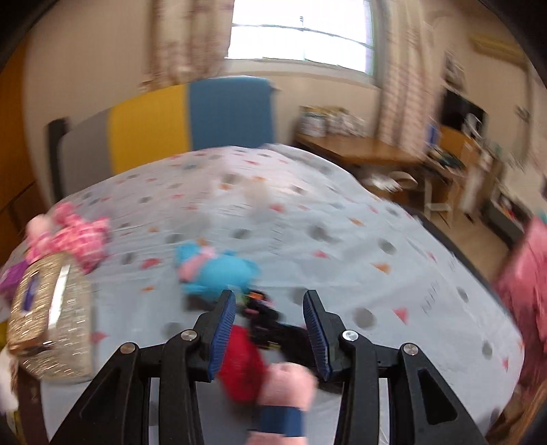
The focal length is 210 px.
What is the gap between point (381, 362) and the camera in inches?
2.57

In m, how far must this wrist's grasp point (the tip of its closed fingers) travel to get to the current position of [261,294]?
0.128

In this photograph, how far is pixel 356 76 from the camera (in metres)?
1.041

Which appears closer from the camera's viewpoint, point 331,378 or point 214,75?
point 331,378

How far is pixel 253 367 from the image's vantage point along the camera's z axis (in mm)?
177

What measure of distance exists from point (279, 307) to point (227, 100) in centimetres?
85.9

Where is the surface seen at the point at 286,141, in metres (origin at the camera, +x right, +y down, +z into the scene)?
(0.108, -0.593, 1.175)

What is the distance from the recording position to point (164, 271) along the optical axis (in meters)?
0.311

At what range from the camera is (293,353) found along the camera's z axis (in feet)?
0.632

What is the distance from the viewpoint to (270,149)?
30.38 inches

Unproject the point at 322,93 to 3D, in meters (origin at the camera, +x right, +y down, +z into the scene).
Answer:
(0.330, -0.895, 1.035)

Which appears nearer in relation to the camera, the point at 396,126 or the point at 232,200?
the point at 232,200

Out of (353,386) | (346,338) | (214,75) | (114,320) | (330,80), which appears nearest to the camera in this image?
(353,386)

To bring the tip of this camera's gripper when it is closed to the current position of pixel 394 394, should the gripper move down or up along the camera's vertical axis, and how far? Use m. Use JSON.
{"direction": "down", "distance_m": 0.025}

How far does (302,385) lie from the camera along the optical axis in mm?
151

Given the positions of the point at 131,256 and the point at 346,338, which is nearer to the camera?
the point at 346,338

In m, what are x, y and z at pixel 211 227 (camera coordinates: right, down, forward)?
(-0.105, -0.021, 0.375)

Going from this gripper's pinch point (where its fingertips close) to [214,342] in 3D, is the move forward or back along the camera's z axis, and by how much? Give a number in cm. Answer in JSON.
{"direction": "back", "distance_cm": 5.6}

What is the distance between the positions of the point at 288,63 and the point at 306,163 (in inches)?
33.19

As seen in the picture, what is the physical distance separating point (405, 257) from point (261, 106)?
2.700 ft

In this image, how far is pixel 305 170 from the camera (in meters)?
0.602

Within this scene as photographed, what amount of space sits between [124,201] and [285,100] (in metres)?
1.005

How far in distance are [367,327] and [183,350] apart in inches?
9.56

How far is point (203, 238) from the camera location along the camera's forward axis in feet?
1.169

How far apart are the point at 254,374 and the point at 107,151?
1.031 meters

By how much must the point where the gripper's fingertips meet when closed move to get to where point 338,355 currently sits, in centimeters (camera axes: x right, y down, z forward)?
(2.7, 1.0, -5.8)

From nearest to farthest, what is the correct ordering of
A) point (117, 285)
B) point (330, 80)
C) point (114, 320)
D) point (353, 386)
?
point (353, 386) → point (114, 320) → point (117, 285) → point (330, 80)
